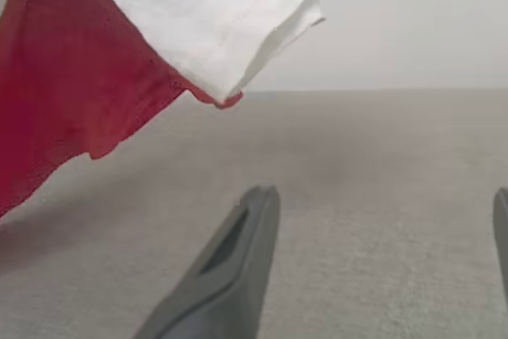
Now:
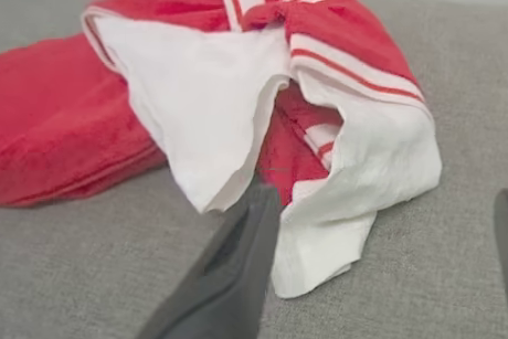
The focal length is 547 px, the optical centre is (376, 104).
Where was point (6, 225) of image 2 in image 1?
out of view
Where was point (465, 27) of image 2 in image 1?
out of view
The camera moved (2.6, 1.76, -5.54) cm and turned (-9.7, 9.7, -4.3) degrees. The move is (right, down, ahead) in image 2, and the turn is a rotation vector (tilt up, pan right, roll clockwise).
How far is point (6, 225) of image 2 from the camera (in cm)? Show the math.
Match in image 1: out of view, so can't triangulate
Depth ≈ 24.9 cm
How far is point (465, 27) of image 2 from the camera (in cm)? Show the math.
Match in image 1: out of view, so can't triangulate
Depth ≈ 39.4 cm
